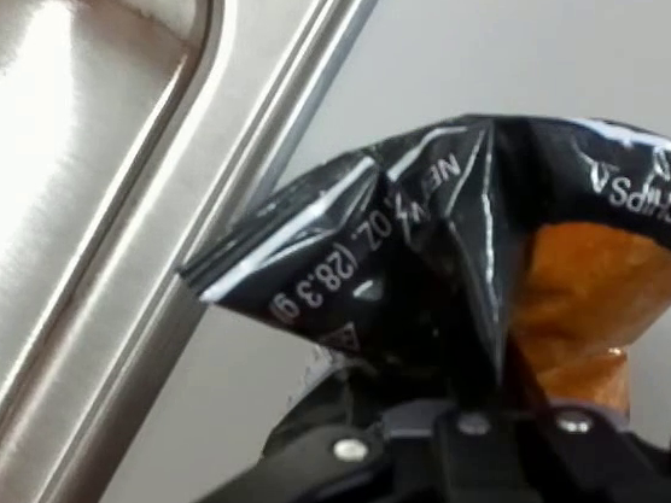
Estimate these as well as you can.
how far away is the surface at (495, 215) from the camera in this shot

~141 mm

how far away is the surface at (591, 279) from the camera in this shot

~149 mm

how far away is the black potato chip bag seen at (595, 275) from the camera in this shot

~149 mm

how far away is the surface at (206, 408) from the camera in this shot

~241 mm

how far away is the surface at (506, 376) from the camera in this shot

~146 mm

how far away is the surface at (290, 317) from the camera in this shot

~145 mm

